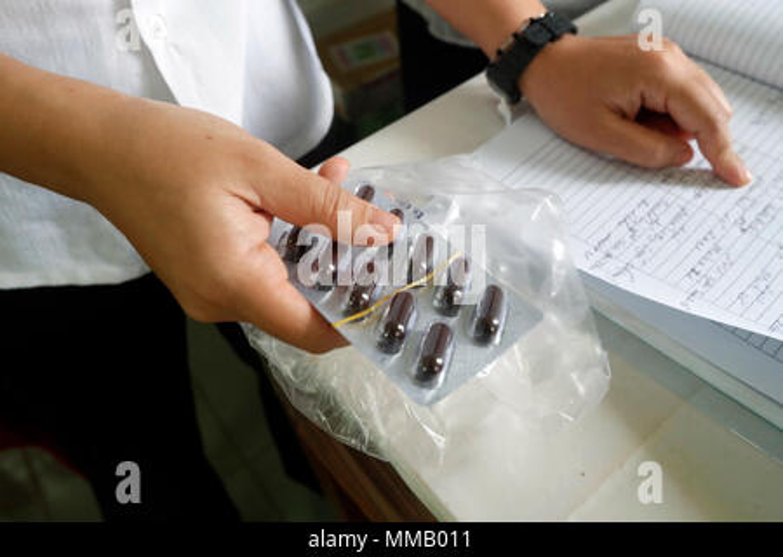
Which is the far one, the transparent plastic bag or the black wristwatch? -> black wristwatch
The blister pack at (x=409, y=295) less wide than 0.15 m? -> yes
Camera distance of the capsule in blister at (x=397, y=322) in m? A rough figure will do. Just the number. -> 0.31
